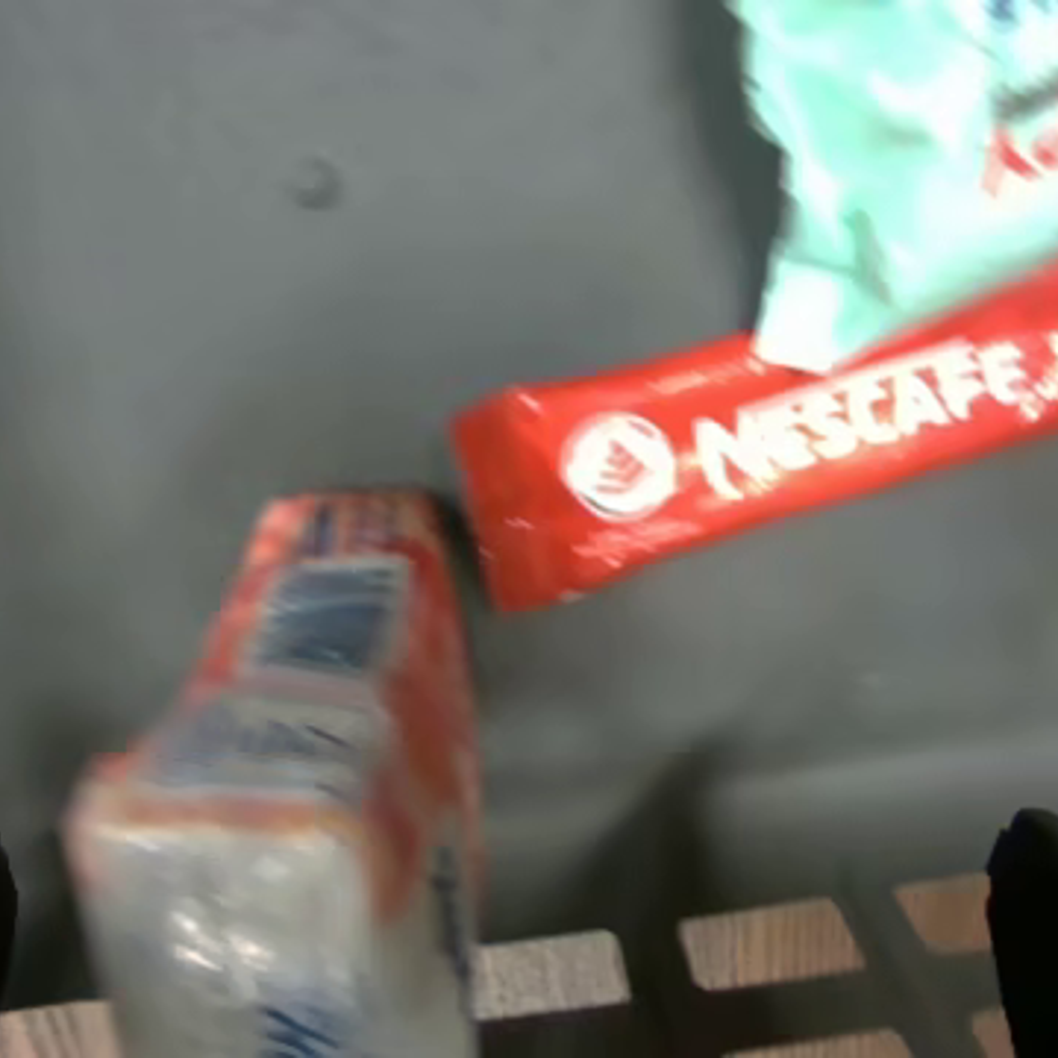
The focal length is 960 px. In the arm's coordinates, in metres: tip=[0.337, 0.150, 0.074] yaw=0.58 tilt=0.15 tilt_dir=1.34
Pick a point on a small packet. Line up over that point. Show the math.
Small packet: at (994, 130)
Going straight down, the gripper lands at: (463, 625)
Gap right in the picture ≈ 0.057 m
Gap up in the picture ≈ 0.070 m
Picture right, in the arm's axes = (cos(yaw), sin(yaw)) = (cos(0.58), sin(0.58)) = (0.836, 0.548)
Picture up, in the arm's axes = (-sin(yaw), cos(yaw)) = (-0.548, 0.836)
Move = gap right × picture right + gap up × picture up = 0.057 × (0.836, 0.548) + 0.070 × (-0.548, 0.836) = (0.009, 0.090) m
Goal = tip + move = (0.337, 0.150) + (0.009, 0.090) = (0.346, 0.240) m
Distance to move = √(0.009² + 0.090²) = 0.090 m
Lined up already (within 0.02 m)? 0.090 ≥ 0.02, so no
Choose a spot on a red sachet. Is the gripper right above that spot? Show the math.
Red sachet: at (650, 456)
Going straight down, the gripper lands at: (463, 625)
Gap right in the picture ≈ 0.026 m
Gap up in the picture ≈ 0.028 m
Picture right, in the arm's axes = (cos(yaw), sin(yaw)) = (cos(0.58), sin(0.58)) = (0.836, 0.548)
Picture up, in the arm's axes = (-sin(yaw), cos(yaw)) = (-0.548, 0.836)
Move = gap right × picture right + gap up × picture up = 0.026 × (0.836, 0.548) + 0.028 × (-0.548, 0.836) = (0.006, 0.038) m
Goal = tip + move = (0.337, 0.150) + (0.006, 0.038) = (0.343, 0.188) m
Distance to move = √(0.006² + 0.038²) = 0.038 m
Lined up (within 0.02 m)? 0.038 ≥ 0.02, so no
